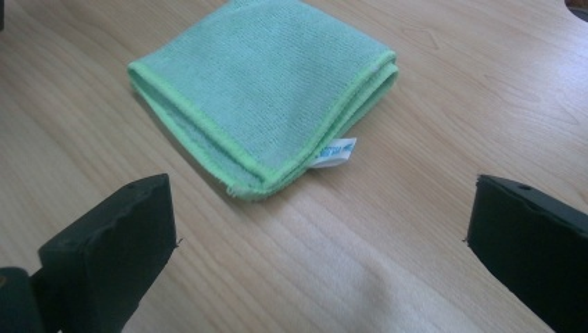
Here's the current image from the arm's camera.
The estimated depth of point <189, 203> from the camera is 16.1 centimeters.
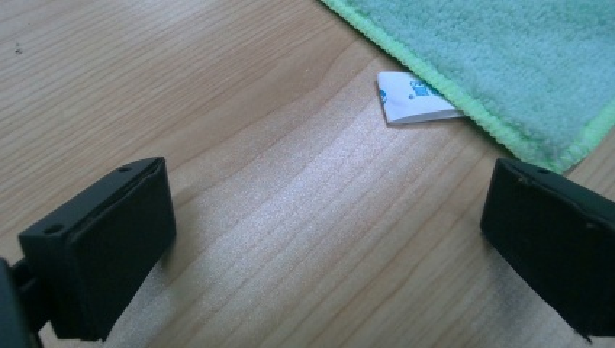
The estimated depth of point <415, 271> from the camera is 9.3 centimeters.
